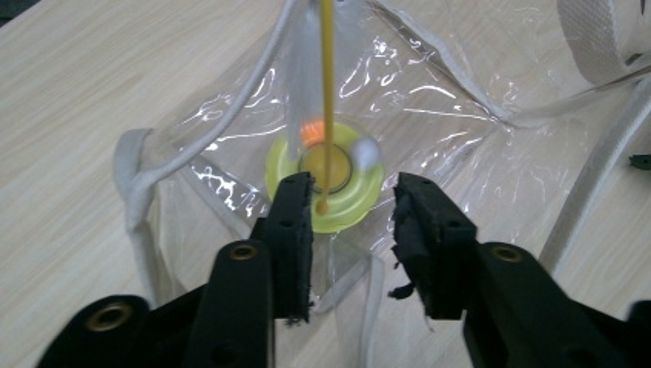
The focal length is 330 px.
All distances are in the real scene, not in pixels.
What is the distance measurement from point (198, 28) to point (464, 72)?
0.834ft

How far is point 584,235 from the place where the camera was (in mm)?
303

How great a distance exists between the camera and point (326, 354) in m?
0.266

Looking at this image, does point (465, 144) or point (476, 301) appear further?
point (465, 144)

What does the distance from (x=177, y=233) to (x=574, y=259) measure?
0.348 meters

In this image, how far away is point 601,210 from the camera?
31.0cm

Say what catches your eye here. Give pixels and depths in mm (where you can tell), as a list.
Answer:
- disc [280,164]: 240 mm
- thin yellow stick [327,92]

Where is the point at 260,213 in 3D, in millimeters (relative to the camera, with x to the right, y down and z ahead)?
(-55, 25, 280)

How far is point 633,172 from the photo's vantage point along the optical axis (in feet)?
1.046

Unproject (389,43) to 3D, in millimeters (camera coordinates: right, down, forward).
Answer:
(60, -134, 317)

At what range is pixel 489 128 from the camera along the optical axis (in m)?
0.312

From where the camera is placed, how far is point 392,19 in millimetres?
318

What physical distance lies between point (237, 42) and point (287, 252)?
0.934 feet

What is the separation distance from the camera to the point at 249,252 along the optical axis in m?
0.073

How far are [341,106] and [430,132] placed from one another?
86 mm

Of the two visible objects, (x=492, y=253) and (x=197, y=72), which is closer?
(x=492, y=253)

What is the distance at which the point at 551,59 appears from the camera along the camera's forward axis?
338 millimetres

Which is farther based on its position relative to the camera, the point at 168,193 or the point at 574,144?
the point at 574,144
